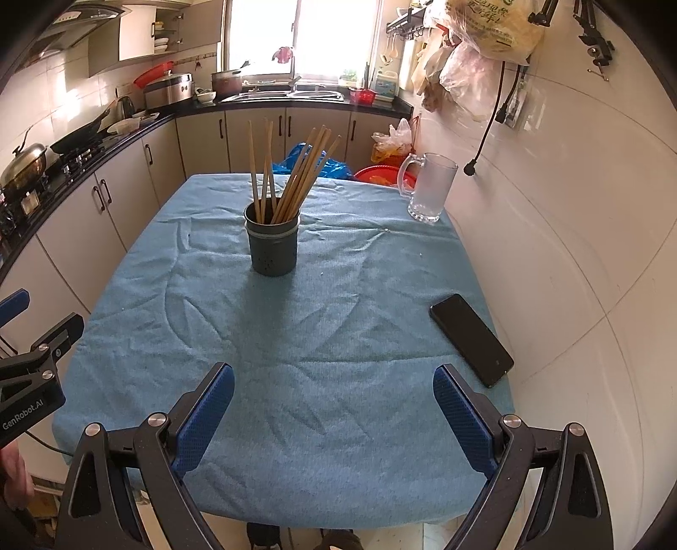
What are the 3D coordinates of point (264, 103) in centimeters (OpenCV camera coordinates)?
(-39.2, -106.1, 114.2)

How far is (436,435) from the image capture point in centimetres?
27.1

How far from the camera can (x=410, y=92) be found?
1153mm

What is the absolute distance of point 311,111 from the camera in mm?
1196

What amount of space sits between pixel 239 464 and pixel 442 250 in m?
0.511

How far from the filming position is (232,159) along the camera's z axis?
4.615 ft

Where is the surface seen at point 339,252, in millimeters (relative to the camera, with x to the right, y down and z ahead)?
(11, -71, 461)

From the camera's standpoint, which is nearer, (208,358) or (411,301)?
(208,358)

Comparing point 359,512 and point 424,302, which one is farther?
point 424,302

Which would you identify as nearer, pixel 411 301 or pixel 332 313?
pixel 332 313

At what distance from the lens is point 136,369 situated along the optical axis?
27.1 cm

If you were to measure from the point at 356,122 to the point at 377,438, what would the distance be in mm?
1498

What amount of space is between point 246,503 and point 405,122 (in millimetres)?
1418

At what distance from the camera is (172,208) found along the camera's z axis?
503mm

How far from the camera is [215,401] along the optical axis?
9.2cm

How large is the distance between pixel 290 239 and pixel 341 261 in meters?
0.113

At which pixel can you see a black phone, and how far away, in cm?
[471,339], 36.1 cm

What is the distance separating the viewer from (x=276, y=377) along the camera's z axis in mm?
304

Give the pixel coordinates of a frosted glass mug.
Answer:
[432,188]
